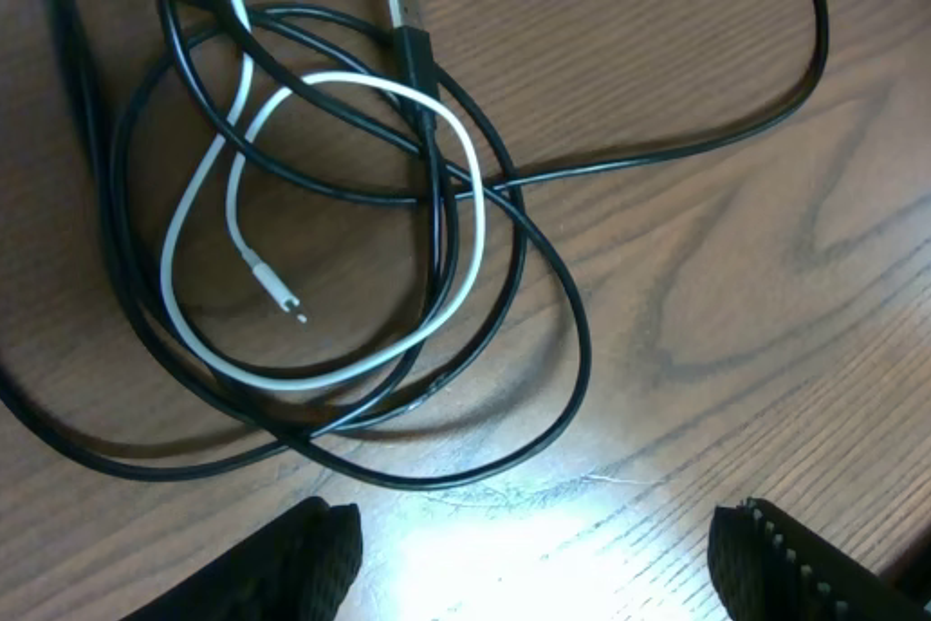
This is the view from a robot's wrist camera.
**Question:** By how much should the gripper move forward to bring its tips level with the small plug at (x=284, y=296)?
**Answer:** Roughly 0.121 m ahead of the tips.

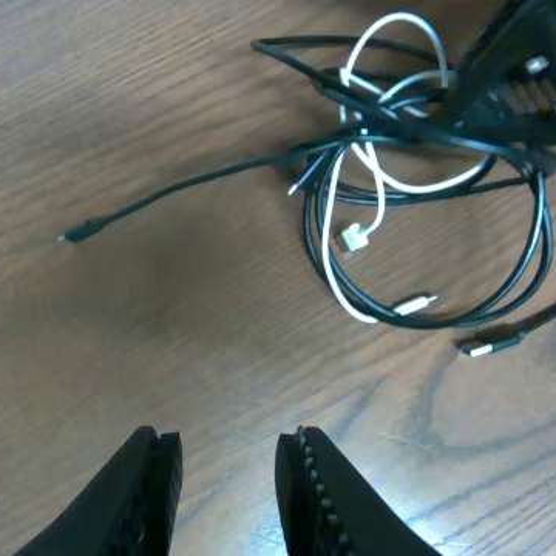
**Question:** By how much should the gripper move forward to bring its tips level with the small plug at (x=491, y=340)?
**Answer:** Roughly 0.178 m ahead of the tips.

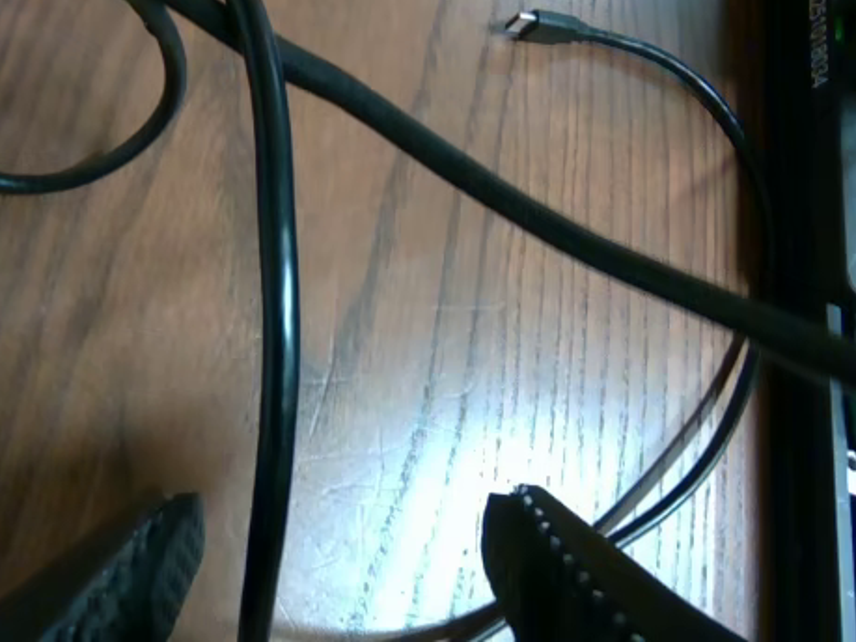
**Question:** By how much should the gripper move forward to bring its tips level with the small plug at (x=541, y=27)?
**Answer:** Roughly 0.157 m ahead of the tips.

